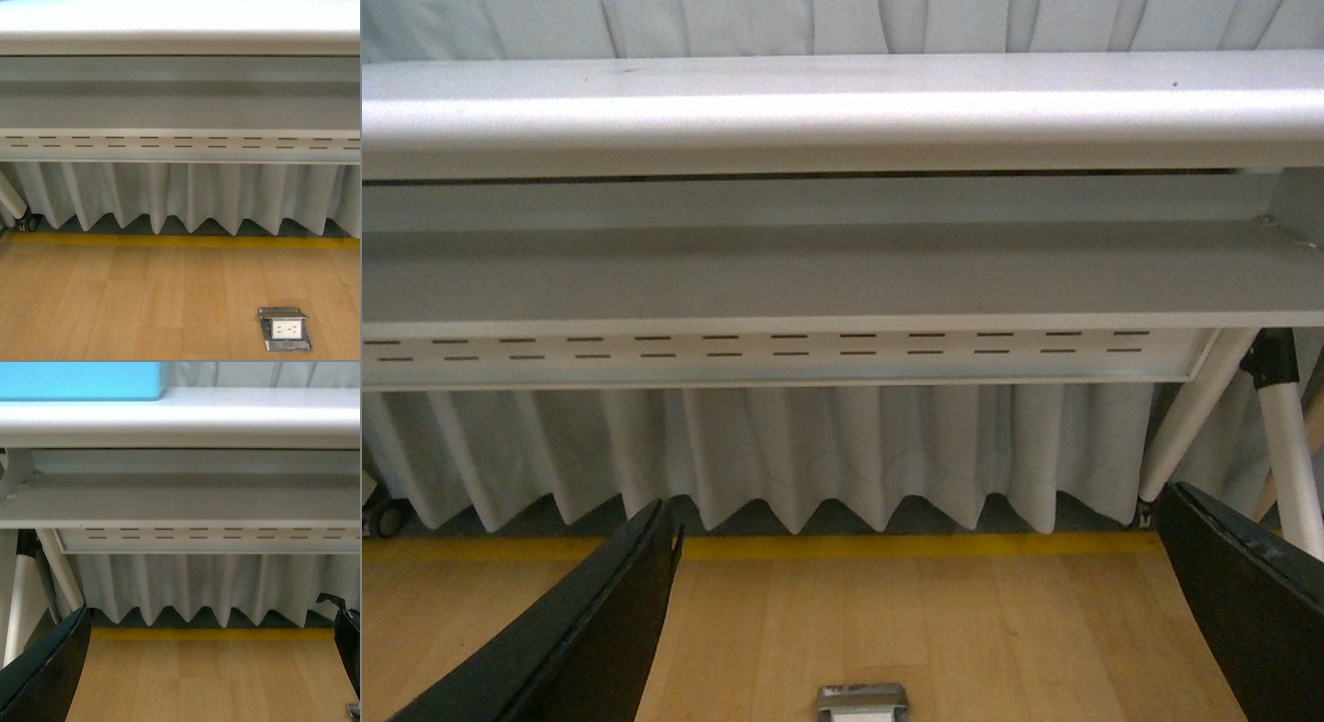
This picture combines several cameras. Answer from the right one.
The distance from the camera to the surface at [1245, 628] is 81 mm.
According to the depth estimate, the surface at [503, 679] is 62 mm from the camera.
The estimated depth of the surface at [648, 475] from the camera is 905 mm.
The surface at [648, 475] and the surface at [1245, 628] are 904 mm apart.
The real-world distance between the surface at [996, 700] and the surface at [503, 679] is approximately 784 mm.
